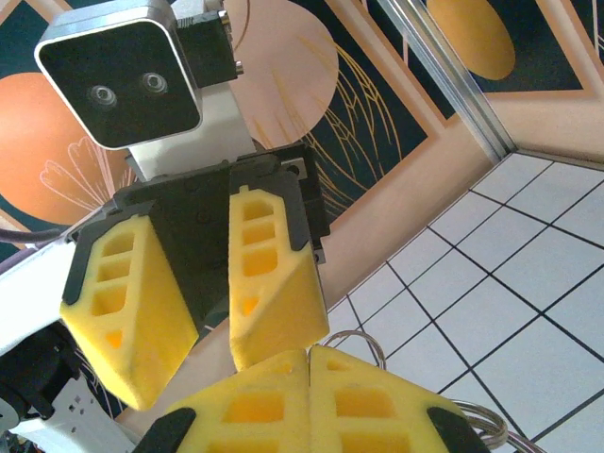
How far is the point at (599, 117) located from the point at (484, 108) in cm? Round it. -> 22cm
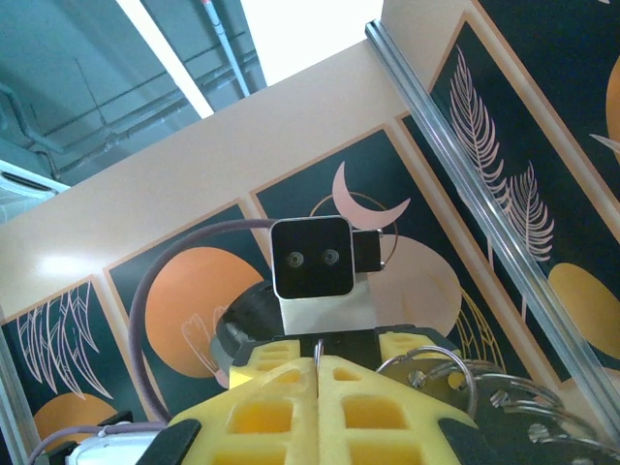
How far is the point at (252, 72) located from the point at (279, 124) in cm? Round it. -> 235cm
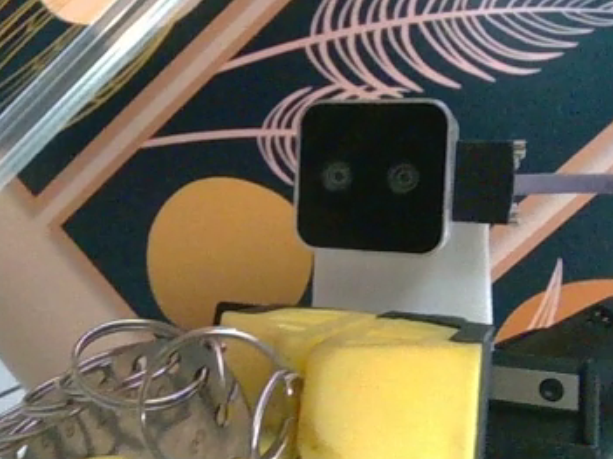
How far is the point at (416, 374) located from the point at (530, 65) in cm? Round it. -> 64cm
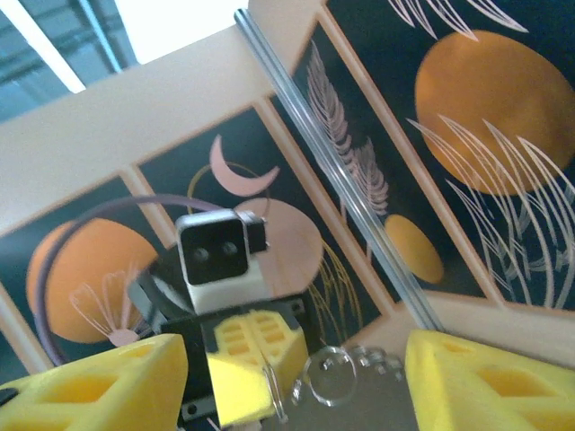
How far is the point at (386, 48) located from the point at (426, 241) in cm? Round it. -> 39cm
